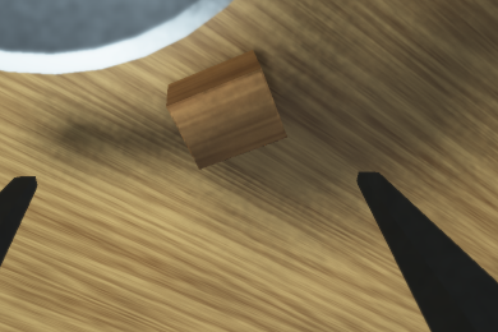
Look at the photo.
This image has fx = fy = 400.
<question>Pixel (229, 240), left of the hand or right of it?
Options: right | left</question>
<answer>right</answer>
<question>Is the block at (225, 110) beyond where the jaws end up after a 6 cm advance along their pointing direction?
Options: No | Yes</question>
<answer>No</answer>
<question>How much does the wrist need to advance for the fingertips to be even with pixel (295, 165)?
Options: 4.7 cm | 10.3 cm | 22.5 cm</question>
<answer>4.7 cm</answer>
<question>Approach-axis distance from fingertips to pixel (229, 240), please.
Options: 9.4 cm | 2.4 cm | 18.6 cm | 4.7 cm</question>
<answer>4.7 cm</answer>
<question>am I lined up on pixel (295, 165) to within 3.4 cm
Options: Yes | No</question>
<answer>No</answer>
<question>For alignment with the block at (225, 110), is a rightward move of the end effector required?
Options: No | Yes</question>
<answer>Yes</answer>
